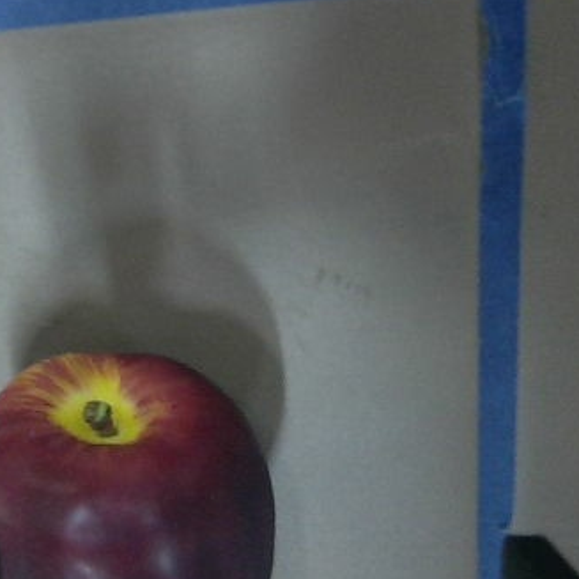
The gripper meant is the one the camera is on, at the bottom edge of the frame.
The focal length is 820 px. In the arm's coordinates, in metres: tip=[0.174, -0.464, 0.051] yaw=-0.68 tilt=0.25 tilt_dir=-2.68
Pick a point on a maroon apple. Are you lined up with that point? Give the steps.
Maroon apple: at (110, 516)
Going straight down, the gripper lands at: (251, 455)
Gap right in the picture ≈ -0.029 m
Gap up in the picture ≈ 0.000 m
Picture right, in the arm's axes = (cos(yaw), sin(yaw)) = (cos(-0.68), sin(-0.68)) = (0.778, -0.629)
Picture up, in the arm's axes = (-sin(yaw), cos(yaw)) = (0.629, 0.778)
Move = gap right × picture right + gap up × picture up = -0.029 × (0.778, -0.629) + 0.000 × (0.629, 0.778) = (-0.023, 0.018) m
Goal = tip + move = (0.174, -0.464) + (-0.023, 0.018) = (0.151, -0.446) m
Length of the move = √((-0.023)² + 0.018²) = 0.029 m
Lined up (within 0.02 m)? 0.029 ≥ 0.02, so no
